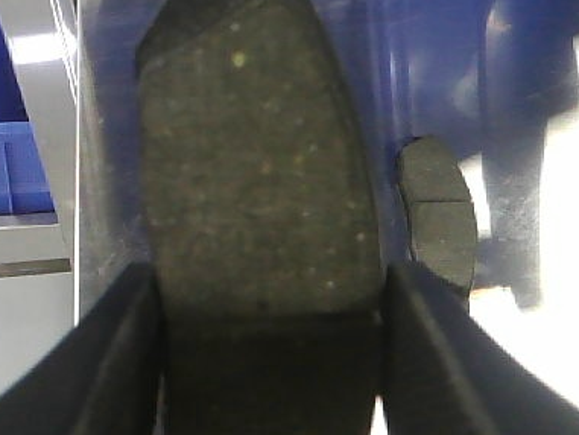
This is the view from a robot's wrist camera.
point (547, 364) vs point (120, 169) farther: point (120, 169)
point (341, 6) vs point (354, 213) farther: point (341, 6)
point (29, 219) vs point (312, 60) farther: point (29, 219)
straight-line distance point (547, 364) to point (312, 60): 291 mm
